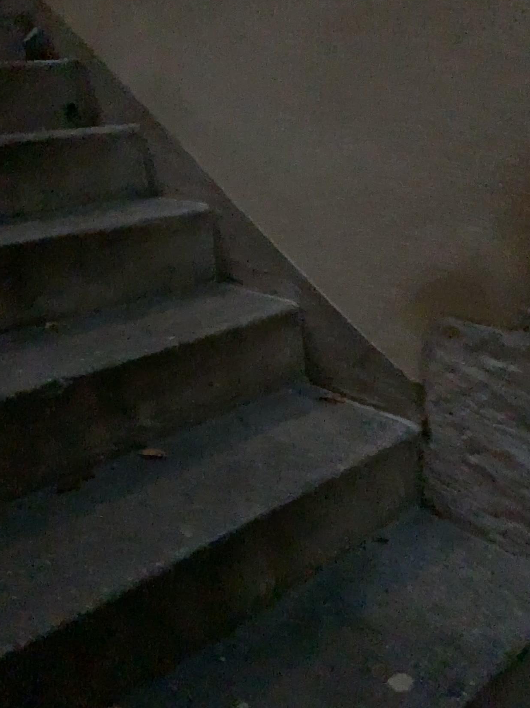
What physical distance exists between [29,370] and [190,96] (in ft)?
2.62

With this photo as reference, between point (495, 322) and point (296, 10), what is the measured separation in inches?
26.9

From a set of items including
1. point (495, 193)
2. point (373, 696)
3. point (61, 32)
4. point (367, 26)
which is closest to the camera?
point (373, 696)

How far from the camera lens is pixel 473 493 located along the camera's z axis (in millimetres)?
1227

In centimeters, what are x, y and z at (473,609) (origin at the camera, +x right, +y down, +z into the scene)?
(33, 40, 107)

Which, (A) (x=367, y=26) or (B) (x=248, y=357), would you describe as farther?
(B) (x=248, y=357)

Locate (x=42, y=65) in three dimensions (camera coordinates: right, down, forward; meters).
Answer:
(-0.64, -0.83, 1.93)

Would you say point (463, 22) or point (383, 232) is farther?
point (383, 232)

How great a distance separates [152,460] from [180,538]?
0.83 ft

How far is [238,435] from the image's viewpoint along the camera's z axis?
1303 millimetres

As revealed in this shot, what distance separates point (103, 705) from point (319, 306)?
0.82 m

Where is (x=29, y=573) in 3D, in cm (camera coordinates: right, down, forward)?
(-32, 30, 94)

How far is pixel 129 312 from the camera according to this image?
4.90ft

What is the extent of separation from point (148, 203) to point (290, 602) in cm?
99

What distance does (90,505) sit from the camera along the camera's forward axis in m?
1.09

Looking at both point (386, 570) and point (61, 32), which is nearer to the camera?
point (386, 570)

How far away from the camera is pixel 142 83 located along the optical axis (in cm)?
175

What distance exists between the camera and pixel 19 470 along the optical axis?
3.69 feet

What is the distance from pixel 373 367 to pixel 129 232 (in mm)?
635

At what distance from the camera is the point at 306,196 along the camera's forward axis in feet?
4.43

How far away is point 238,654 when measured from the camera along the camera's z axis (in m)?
1.01

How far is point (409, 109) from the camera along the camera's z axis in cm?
111

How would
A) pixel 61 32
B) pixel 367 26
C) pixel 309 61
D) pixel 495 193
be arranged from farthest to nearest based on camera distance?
pixel 61 32
pixel 309 61
pixel 367 26
pixel 495 193
